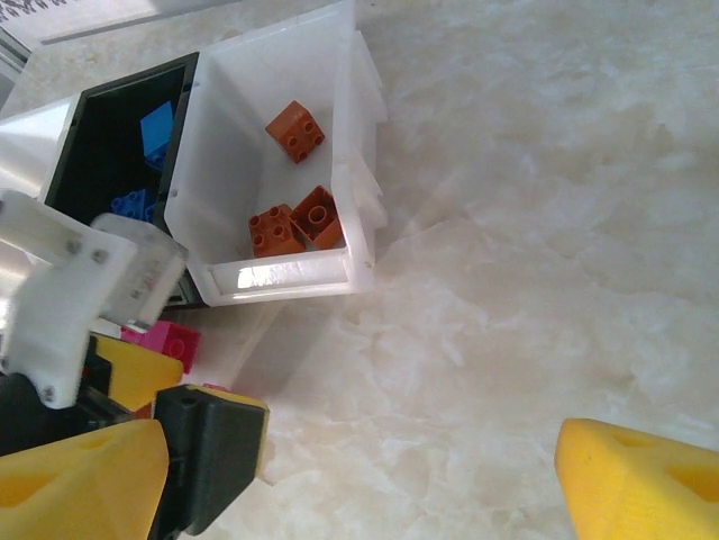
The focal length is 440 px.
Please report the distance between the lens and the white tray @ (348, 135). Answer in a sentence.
The z-distance from the camera to the white tray @ (348, 135) is 9.5 in.
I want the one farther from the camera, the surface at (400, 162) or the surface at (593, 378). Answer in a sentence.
Comparing how far the surface at (400, 162) and the surface at (593, 378) are from the camera, the farther is the surface at (400, 162).
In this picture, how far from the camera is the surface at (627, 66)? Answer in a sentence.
Seen from the camera, the surface at (627, 66) lies at a depth of 11.1 in.
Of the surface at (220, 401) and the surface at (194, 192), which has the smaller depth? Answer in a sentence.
In the depth comparison of the surface at (220, 401) and the surface at (194, 192), the closer one is the surface at (220, 401).
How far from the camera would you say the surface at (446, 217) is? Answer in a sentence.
The scene depth at the surface at (446, 217) is 11.4 in.
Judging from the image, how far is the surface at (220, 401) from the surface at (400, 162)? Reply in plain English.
Straight-line distance, the surface at (220, 401) to the surface at (400, 162): 8.2 in.
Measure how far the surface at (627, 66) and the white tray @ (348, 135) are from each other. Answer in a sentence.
The direct distance between the surface at (627, 66) and the white tray @ (348, 135) works out to 7.5 in.
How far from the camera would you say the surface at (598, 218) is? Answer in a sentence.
In this image, the depth of the surface at (598, 218) is roughly 10.0 in.
